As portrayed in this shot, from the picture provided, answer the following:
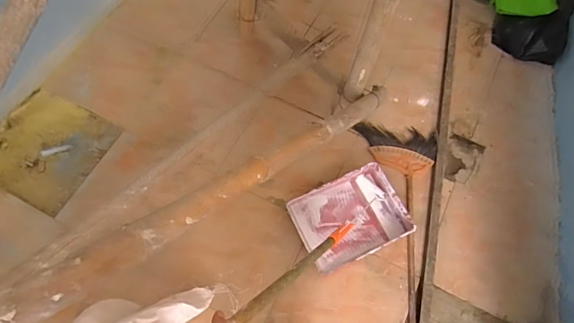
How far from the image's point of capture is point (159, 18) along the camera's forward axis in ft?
5.774

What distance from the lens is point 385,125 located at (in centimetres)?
159.2

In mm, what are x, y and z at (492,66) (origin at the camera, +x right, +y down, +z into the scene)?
(887, -411, 1719)

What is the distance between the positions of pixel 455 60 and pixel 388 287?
1004 mm

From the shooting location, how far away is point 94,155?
1.518 m

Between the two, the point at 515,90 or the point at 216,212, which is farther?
the point at 515,90

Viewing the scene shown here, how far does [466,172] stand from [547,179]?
28.8cm

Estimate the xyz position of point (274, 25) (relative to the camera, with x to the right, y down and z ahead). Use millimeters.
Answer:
(-54, -568, 1671)

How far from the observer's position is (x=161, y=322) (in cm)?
116.9

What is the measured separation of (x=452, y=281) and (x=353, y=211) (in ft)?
1.323

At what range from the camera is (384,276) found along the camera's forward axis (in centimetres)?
133.9

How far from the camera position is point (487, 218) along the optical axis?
1443mm

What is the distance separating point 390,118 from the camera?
160.2cm

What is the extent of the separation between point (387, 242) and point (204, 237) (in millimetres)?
643

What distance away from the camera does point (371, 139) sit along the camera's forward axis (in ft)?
5.081

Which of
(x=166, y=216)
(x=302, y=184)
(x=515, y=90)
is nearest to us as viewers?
(x=166, y=216)

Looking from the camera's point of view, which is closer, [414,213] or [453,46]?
[414,213]

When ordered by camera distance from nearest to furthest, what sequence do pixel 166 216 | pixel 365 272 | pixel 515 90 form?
1. pixel 166 216
2. pixel 365 272
3. pixel 515 90

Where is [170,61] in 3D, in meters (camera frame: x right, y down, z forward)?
(-0.497, -0.429, 1.706)

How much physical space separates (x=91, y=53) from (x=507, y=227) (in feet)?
5.809

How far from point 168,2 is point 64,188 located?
93.3 cm

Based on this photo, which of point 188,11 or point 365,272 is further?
point 188,11

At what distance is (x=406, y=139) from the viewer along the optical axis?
1.553 meters
